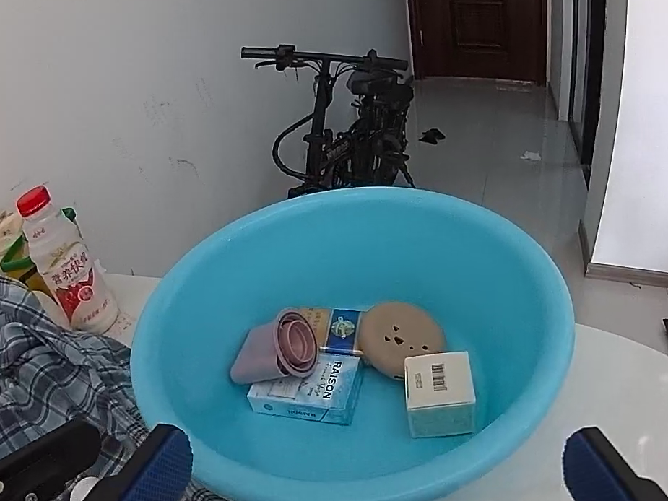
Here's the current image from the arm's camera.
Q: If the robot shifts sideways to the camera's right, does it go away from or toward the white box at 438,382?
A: toward
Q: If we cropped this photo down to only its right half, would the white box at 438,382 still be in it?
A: yes
